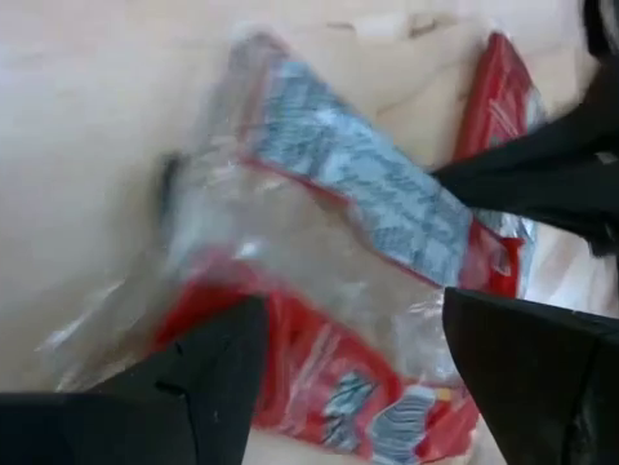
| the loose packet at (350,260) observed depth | 13.7 cm. |
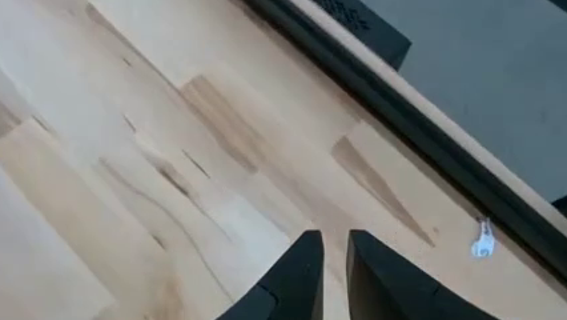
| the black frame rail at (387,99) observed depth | 33.1 cm. |
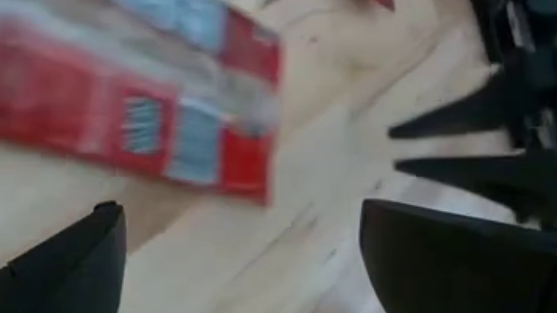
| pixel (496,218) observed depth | 60.7 cm. |
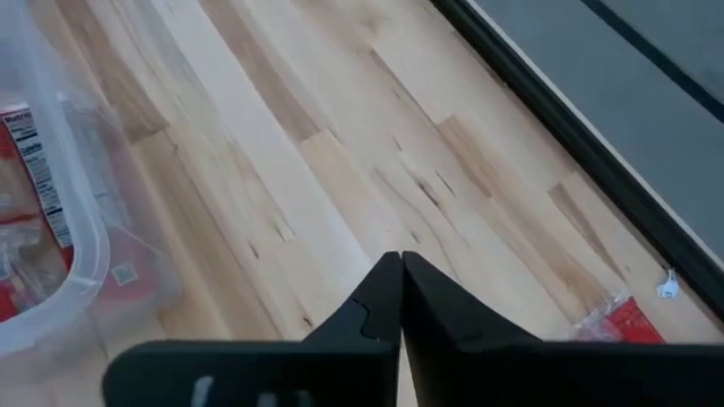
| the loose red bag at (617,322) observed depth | 30.5 cm. |
